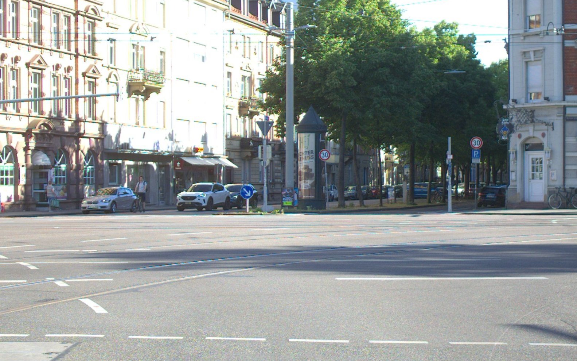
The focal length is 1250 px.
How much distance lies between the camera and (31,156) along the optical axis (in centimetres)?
6704

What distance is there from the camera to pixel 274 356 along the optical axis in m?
9.92

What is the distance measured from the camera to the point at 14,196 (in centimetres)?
6566

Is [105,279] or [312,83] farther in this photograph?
[312,83]

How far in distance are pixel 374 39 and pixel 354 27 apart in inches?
97.9

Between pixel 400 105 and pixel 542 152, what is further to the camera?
pixel 400 105

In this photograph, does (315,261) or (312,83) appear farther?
(312,83)

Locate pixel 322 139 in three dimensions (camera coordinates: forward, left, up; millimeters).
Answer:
(65030, -1752, 2097)

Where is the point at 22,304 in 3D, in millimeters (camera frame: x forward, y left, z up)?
(13508, 2881, -1329)

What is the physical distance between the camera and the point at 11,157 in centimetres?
6508

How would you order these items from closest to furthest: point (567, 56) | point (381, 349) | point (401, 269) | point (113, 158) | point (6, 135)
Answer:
point (381, 349) → point (401, 269) → point (567, 56) → point (6, 135) → point (113, 158)

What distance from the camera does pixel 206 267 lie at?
18.7 m

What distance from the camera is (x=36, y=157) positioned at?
67562mm

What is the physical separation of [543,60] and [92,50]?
27908 mm

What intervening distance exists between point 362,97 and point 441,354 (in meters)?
58.6

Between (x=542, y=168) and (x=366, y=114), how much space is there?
53.6 feet

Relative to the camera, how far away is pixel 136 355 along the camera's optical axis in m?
9.82

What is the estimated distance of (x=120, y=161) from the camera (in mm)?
77328

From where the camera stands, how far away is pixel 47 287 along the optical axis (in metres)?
15.4

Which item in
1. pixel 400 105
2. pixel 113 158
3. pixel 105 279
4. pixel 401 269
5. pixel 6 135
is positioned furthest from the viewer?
pixel 113 158

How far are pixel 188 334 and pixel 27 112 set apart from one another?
188 feet

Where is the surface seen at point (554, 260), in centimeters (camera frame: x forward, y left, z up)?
(2065, -440, -131)

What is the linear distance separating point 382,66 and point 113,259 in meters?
49.5
